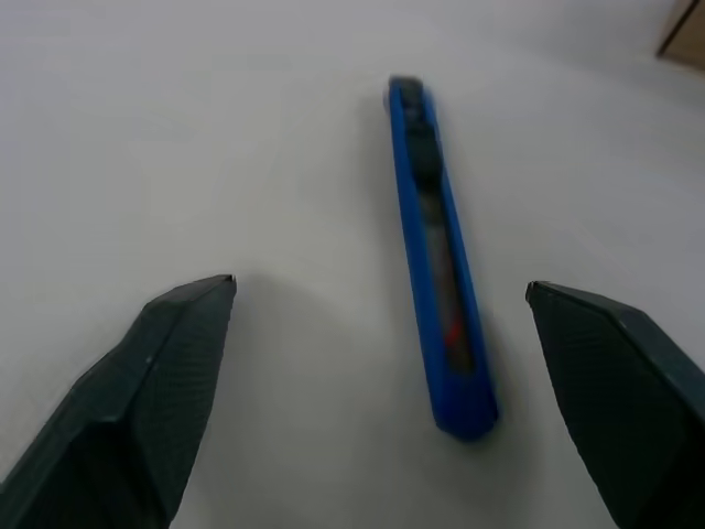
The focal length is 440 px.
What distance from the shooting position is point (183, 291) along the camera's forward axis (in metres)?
0.084

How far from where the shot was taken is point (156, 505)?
62mm

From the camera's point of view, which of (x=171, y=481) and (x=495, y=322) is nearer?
(x=171, y=481)

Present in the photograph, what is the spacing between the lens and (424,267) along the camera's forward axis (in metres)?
0.115

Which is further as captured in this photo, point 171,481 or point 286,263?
point 286,263

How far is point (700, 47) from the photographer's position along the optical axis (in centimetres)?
20.4

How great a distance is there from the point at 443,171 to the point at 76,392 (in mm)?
111

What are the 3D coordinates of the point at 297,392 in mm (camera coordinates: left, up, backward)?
(12, -30, -101)

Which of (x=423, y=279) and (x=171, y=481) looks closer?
(x=171, y=481)

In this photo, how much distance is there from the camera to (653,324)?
0.225ft

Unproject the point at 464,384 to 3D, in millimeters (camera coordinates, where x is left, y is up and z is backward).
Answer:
(-26, -27, -98)

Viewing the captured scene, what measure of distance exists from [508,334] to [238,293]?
72 millimetres

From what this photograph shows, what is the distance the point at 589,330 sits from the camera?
75 mm

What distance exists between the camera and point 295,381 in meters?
0.103

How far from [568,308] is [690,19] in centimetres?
20.6

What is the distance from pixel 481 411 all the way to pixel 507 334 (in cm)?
2.5

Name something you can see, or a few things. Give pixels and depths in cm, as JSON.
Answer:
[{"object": "cutter", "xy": [441, 265], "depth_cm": 11.5}]

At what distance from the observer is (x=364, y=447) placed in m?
0.096
